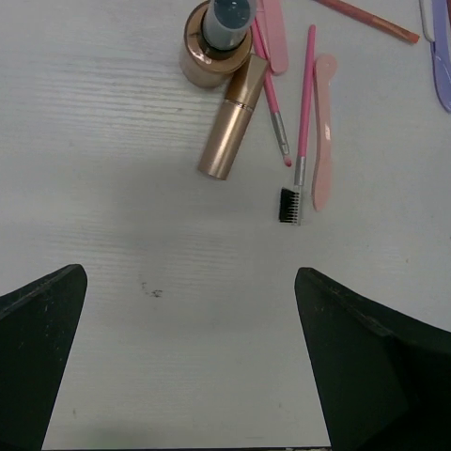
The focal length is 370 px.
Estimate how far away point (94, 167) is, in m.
0.242
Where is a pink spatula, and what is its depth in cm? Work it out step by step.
Position in the image: (324, 132)
Opposite edges: (323, 208), (325, 54)
Span in the image = √((325 − 323)² + (208 − 54)²) = 154 px
True span ≈ 10.4 cm
Depth = focal length × true span ÷ span in the image = 370 × 10.4 ÷ 154 = 25.0 cm
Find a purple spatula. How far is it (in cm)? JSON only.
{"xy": [443, 56], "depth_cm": 25.1}
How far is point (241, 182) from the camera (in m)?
0.256
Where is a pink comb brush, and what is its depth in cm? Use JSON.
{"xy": [303, 122], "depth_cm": 25.0}
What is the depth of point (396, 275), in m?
0.286
